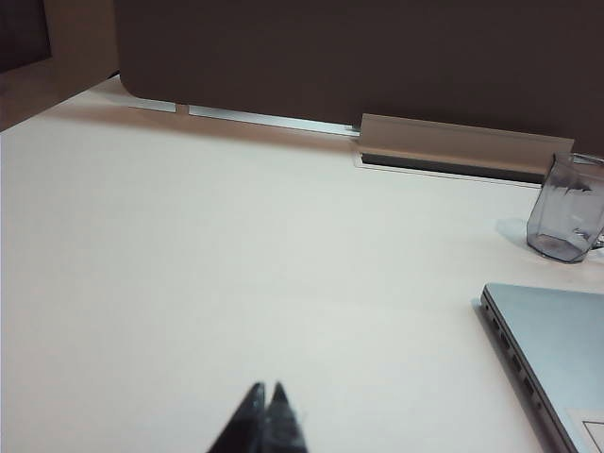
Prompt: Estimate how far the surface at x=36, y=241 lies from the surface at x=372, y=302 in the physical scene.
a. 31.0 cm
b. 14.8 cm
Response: a. 31.0 cm

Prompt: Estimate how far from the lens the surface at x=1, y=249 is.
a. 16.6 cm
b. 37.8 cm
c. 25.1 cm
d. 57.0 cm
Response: b. 37.8 cm

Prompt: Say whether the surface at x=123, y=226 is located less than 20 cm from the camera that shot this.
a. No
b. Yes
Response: a. No

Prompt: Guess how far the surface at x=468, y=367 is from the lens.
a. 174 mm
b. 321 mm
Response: b. 321 mm

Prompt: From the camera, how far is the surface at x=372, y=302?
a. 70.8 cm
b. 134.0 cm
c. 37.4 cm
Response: c. 37.4 cm

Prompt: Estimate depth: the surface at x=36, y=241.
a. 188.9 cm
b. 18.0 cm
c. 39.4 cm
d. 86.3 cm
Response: c. 39.4 cm

